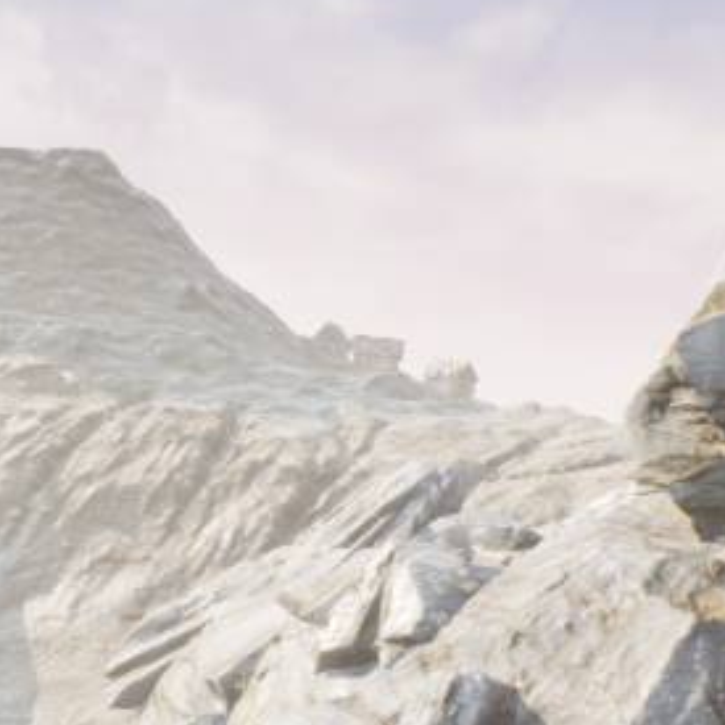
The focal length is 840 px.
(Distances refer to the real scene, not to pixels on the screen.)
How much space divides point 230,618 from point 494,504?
17580 mm

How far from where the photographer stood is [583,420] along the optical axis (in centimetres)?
7498

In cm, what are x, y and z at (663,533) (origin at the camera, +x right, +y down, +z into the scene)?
(819, 501, 2619)

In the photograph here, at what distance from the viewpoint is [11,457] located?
162 feet

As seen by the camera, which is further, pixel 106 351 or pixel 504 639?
pixel 106 351

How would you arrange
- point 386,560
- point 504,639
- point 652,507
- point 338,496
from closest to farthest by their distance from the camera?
point 504,639 → point 652,507 → point 386,560 → point 338,496

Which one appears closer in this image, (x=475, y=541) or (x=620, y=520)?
(x=620, y=520)

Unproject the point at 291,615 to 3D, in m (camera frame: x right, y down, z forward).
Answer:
(-2.87, 9.78, 32.00)

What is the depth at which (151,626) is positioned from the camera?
3696 centimetres

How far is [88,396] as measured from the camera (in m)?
63.5

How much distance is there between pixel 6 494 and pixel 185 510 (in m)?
10.6

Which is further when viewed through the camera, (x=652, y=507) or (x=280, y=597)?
(x=280, y=597)

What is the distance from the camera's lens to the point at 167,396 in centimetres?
6704

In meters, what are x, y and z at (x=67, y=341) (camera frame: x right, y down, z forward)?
(-26.78, -1.76, 72.61)

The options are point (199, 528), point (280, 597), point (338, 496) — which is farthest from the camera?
point (338, 496)

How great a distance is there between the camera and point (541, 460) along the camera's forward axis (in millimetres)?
55913

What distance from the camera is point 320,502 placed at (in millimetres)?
49200

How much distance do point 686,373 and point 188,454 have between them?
35.0 metres

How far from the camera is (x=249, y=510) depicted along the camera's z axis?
47649mm

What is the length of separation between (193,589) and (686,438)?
24379 mm

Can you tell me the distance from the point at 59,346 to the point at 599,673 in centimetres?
6035

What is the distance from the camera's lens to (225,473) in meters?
51.5

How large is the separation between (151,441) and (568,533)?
107 feet
